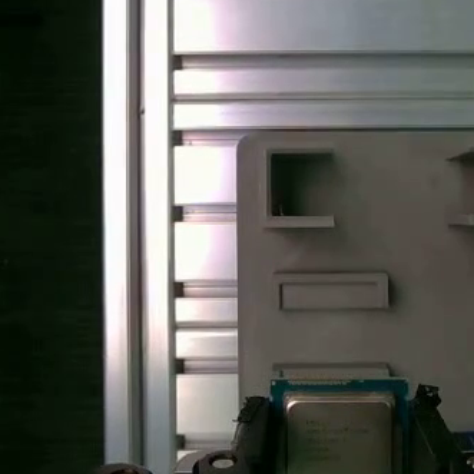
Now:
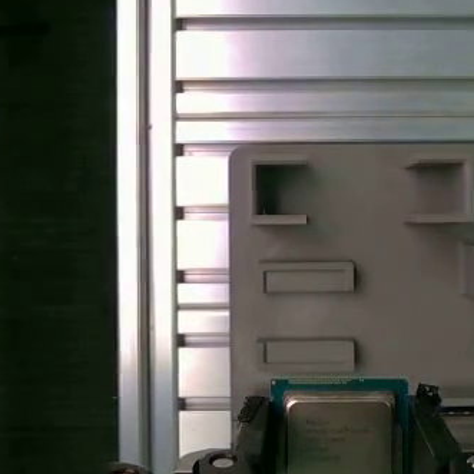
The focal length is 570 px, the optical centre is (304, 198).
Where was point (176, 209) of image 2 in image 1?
[174, 209]
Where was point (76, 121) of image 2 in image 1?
[70, 116]
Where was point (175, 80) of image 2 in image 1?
[172, 55]
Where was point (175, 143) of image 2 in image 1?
[172, 130]
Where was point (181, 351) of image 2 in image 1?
[179, 379]
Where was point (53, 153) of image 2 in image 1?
[46, 151]
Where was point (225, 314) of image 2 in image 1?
[233, 334]
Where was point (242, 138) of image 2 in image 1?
[253, 123]
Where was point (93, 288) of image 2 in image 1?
[88, 292]
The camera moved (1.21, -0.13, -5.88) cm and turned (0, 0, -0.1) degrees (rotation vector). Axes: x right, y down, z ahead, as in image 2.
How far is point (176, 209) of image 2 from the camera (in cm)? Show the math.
Match in image 1: (174, 209)
Lens distortion: small
Corrected for the turn = (174, 209) rotated by (0, 0, 0.1) degrees = (174, 209)
Shift in x = 174 − 176 = -2 px, too small to triangulate
Estimated depth ≈ 36.1 cm
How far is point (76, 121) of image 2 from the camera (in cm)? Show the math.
Match in image 1: (70, 116)
Lens distortion: small
Corrected for the turn = (70, 116) rotated by (0, 0, 0.1) degrees = (70, 116)
Shift in x = 70 − 76 = -6 px, too small to triangulate
Estimated depth ≈ 120.3 cm
